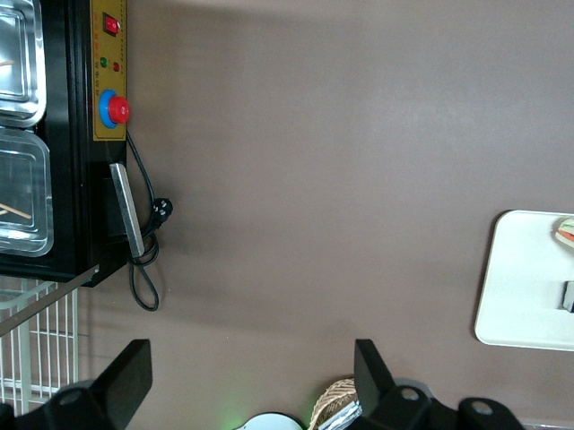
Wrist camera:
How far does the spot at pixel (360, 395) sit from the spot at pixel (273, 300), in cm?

52.2cm or so.

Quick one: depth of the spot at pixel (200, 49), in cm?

The spot at pixel (200, 49) sits about 55.0cm away.

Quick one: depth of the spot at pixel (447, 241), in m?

0.594m, roughly.

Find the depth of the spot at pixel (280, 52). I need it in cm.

54.4cm or so.

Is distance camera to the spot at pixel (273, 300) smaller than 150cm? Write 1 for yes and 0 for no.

1

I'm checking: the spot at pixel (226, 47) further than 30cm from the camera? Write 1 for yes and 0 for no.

1

